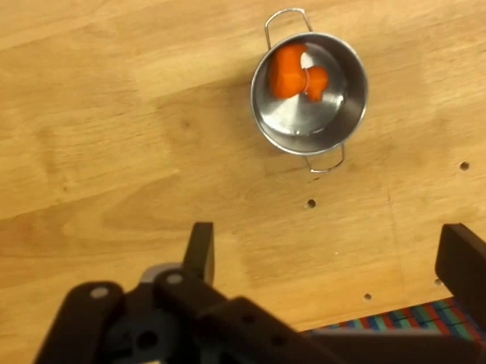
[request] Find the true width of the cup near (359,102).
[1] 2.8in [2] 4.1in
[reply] [2] 4.1in
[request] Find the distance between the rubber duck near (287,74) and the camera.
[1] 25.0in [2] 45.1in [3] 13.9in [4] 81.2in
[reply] [3] 13.9in
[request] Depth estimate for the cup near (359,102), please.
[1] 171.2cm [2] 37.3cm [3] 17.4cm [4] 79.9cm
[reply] [2] 37.3cm
